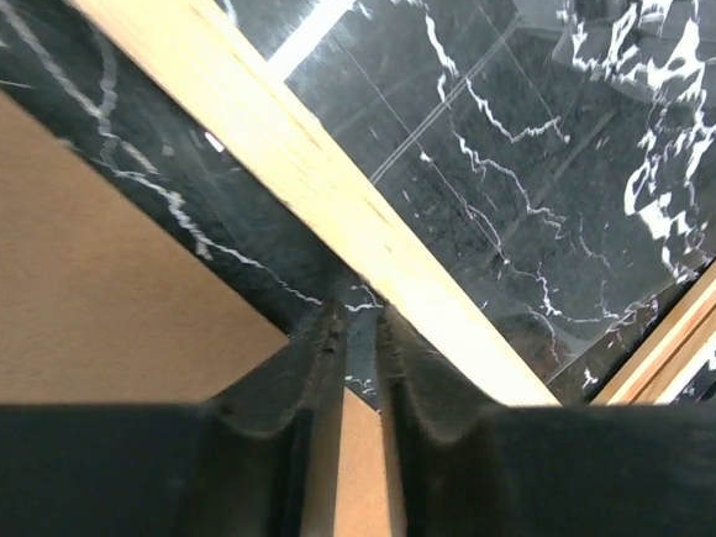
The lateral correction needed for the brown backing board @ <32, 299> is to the left.
